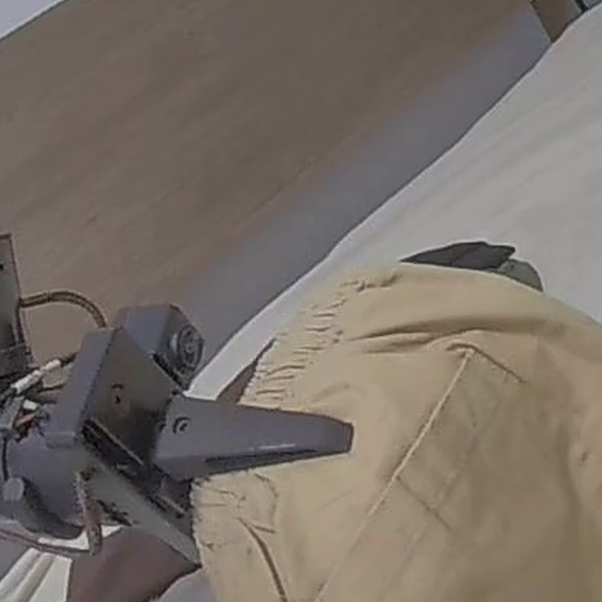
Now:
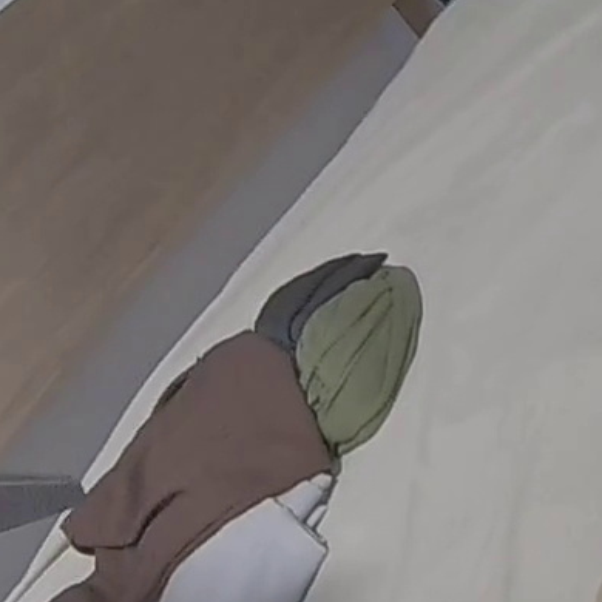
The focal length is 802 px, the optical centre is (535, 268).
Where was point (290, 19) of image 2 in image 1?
[433, 0]
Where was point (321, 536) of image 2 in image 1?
hidden
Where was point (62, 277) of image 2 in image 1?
[179, 211]
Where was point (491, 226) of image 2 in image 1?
out of view
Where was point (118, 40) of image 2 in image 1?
out of view
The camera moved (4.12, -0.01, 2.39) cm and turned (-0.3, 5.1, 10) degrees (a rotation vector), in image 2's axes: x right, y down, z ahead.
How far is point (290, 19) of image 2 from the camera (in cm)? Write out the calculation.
Match in image 1: (433, 0)
Lens distortion: too large to triangulate
Estimated depth ≈ 125.7 cm
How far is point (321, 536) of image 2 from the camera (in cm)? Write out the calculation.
Match in image 1: hidden, so can't triangulate
Estimated depth ≈ 47.8 cm
